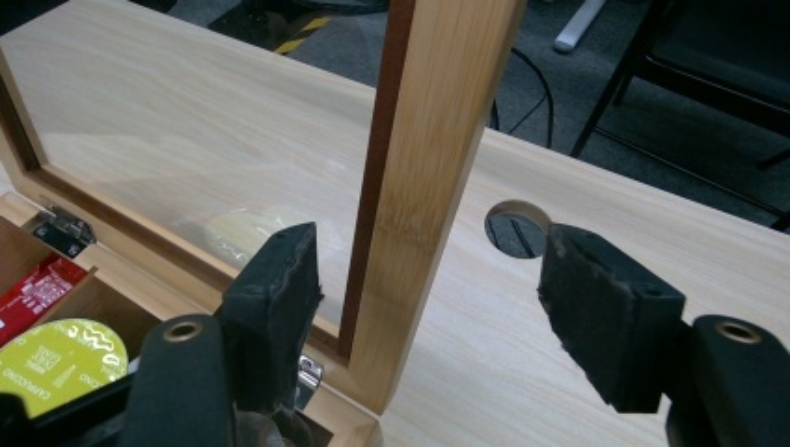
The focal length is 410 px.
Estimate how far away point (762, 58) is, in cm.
73.0
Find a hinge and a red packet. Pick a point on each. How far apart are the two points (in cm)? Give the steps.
Hinge: pixel (62, 230), depth: about 20.3 cm
Red packet: pixel (53, 278), depth: about 21.1 cm
Gap across the image: about 2.8 cm
Depth gap = 21.1 - 20.3 = 0.8 cm
Total distance = sqrt(gap across the image^2 + depth gap^2) = sqrt(2.8^2 + 0.8^2) = 2.9 cm
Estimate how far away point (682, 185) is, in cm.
110.0
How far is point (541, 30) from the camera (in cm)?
150.2
